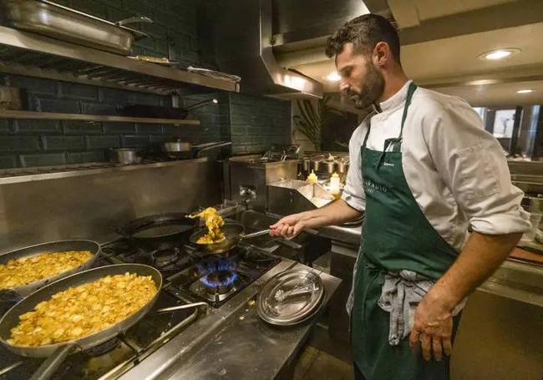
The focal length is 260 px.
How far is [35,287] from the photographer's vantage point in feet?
3.27

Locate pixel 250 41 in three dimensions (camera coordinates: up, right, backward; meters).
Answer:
(1.13, -0.16, -1.99)

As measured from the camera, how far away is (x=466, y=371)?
1.49 m

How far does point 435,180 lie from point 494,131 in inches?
160

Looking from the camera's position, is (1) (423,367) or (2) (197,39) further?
(2) (197,39)

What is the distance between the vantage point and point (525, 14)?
1208mm

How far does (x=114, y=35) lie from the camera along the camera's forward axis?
108 cm

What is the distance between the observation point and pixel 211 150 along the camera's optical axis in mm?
2408

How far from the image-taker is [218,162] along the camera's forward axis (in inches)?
95.5

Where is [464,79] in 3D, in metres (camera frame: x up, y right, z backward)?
(0.96, 1.68, -2.29)

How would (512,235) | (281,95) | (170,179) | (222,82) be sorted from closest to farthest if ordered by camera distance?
(512,235) < (222,82) < (170,179) < (281,95)

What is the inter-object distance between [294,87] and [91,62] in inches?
57.7

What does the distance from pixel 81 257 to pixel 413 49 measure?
2203 mm

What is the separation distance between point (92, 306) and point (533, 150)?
193 inches

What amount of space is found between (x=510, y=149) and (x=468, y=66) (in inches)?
98.8

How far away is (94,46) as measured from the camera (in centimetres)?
106

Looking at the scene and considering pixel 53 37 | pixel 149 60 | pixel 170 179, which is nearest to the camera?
pixel 53 37

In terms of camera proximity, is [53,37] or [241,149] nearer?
[53,37]

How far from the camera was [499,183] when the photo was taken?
0.76 m

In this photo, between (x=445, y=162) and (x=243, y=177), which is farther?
(x=243, y=177)

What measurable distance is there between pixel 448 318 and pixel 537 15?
1406mm

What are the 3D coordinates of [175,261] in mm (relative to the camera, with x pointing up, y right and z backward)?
(-386, -518, -1409)

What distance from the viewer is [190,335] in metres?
0.93
